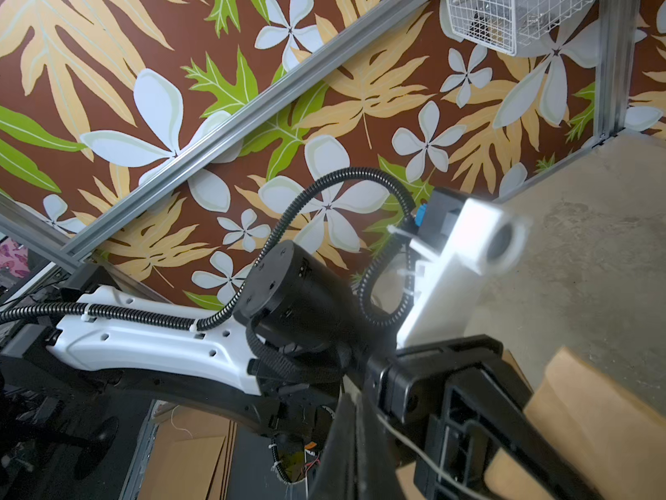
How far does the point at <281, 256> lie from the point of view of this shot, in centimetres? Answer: The camera is 19.6 centimetres from the point at <281, 256>.
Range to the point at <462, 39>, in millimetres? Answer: I'd estimate 456 millimetres.
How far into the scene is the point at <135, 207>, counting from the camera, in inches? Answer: It's roughly 20.0 inches from the lens.
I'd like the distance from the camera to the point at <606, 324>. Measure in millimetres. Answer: Close to 365 millimetres.
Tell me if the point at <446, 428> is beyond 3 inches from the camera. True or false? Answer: true
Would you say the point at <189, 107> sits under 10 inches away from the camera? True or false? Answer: false
